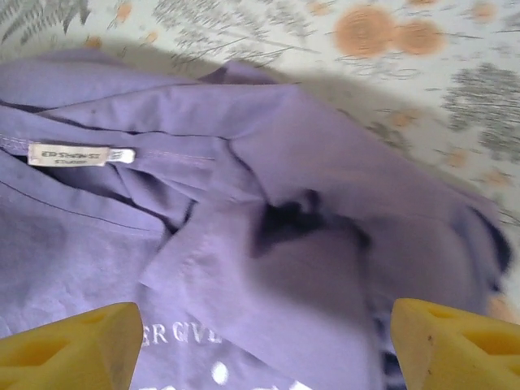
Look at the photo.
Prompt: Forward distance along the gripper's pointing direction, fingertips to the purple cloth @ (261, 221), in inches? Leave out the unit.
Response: 3.5

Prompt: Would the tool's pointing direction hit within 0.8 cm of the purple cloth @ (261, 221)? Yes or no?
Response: no

